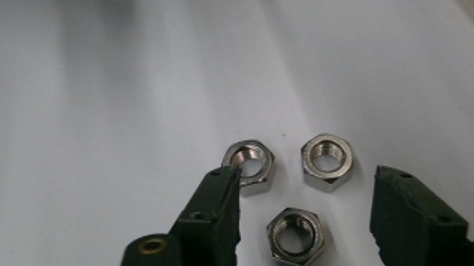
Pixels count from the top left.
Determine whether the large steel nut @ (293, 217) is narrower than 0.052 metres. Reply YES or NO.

YES

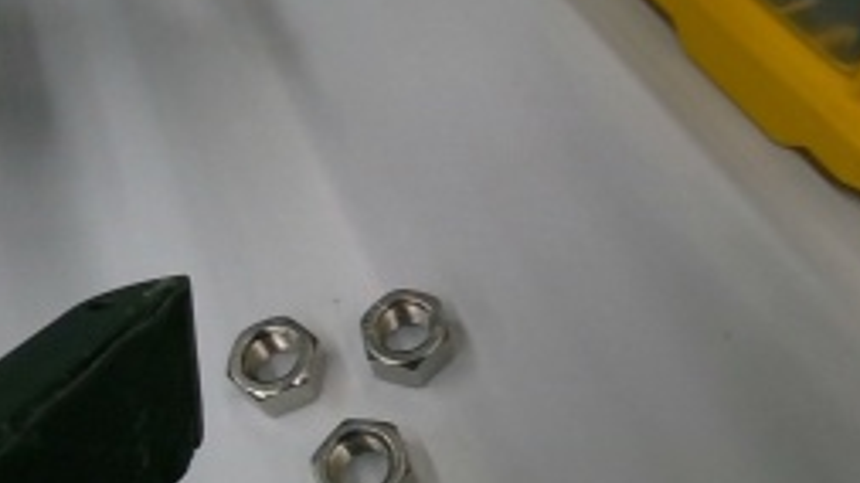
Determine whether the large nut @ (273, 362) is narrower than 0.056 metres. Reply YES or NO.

YES

